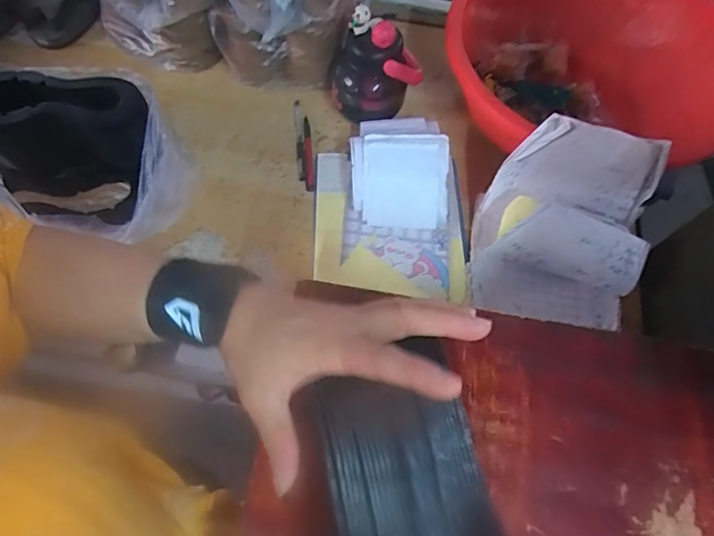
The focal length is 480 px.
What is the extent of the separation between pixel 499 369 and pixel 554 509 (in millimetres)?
99

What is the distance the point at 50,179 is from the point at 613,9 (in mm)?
908

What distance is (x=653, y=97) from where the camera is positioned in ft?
2.696

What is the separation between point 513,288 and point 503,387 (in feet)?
0.979

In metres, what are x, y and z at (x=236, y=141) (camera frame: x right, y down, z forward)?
(-0.189, -0.197, 0.736)

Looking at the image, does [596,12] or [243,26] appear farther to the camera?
[596,12]

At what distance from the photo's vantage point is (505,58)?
0.767m

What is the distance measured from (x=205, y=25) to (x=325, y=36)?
184 mm

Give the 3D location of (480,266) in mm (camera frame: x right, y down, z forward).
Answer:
(160, -2, 634)

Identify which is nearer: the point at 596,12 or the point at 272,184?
the point at 272,184

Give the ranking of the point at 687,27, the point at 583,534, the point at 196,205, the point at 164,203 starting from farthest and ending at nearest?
the point at 687,27
the point at 196,205
the point at 164,203
the point at 583,534

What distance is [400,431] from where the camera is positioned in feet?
0.791

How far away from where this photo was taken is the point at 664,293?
2.129 ft

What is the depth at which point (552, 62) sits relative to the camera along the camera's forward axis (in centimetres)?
79.4

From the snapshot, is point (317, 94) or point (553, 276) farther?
point (317, 94)

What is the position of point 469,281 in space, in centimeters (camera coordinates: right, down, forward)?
(14.7, 1.8, 64.1)

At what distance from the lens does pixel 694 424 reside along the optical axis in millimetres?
367

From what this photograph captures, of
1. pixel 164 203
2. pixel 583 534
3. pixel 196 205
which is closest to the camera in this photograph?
pixel 583 534

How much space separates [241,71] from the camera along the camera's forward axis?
73.6cm

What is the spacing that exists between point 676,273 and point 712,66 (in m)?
0.364

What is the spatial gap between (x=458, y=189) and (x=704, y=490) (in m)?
0.453

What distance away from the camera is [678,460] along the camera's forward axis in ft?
1.163

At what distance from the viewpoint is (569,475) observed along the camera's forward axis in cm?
34.5
